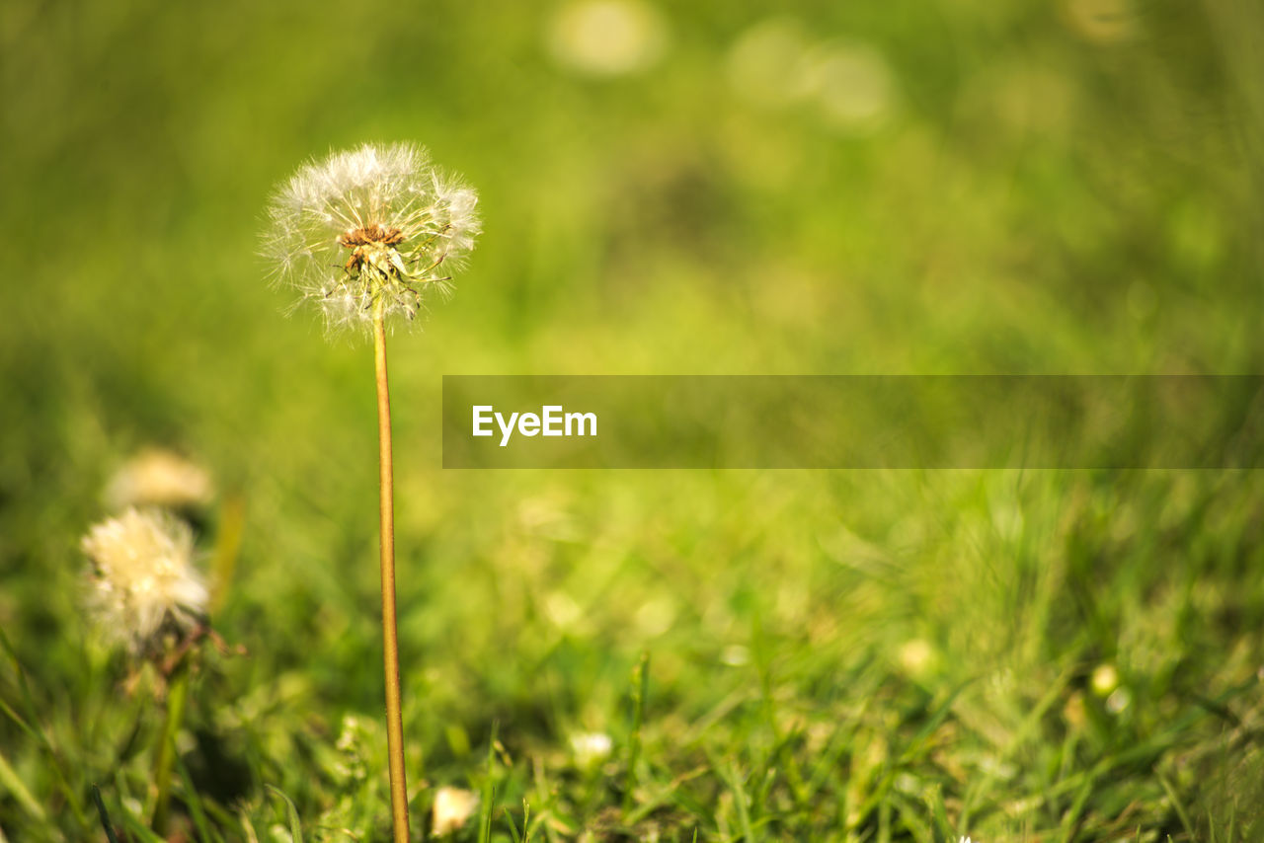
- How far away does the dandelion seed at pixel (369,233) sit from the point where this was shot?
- 8.1 inches.
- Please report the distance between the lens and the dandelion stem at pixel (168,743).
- 10.0 inches.
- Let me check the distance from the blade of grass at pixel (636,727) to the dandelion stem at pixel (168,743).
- 4.0 inches.
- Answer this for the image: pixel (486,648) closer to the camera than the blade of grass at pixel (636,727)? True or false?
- False.
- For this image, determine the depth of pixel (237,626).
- 13.1 inches.
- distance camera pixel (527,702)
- 12.4 inches.
